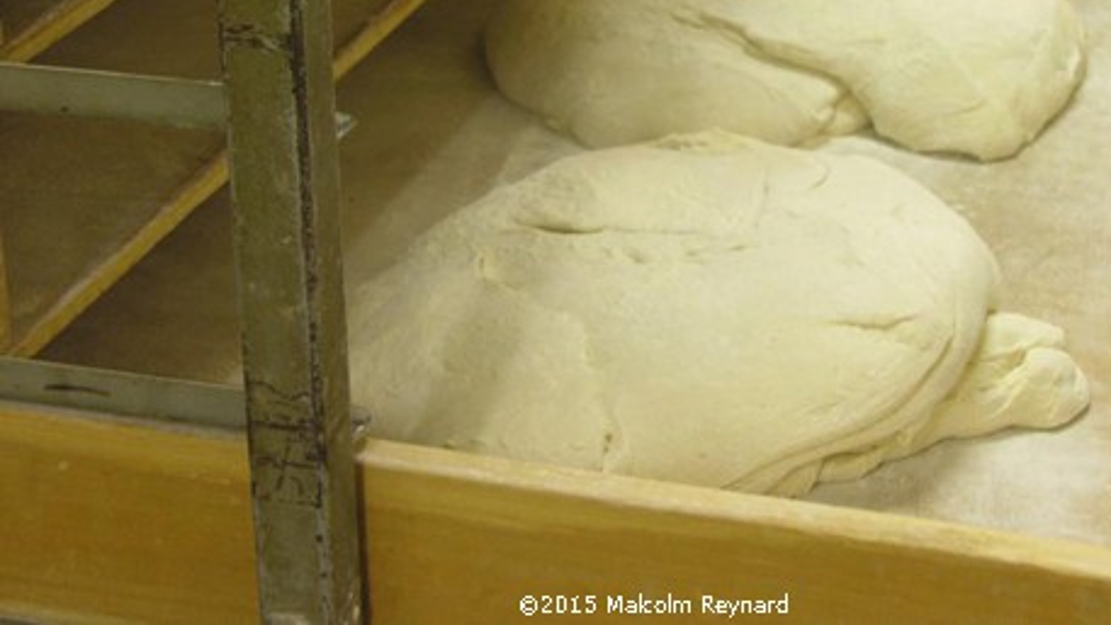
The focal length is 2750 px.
From the lens, the bread dough at (701,324) is about 1.9 m away.
As the crow flies, the bread dough at (701,324) to the surface at (951,44) is 0.6 m.
The z-distance from the camera to the surface at (643,30) is 2.4 m.
Along the camera's viewing axis, the surface at (171,421) is 1.7 m out.
The camera sees the surface at (951,44) at a depth of 2.4 m.
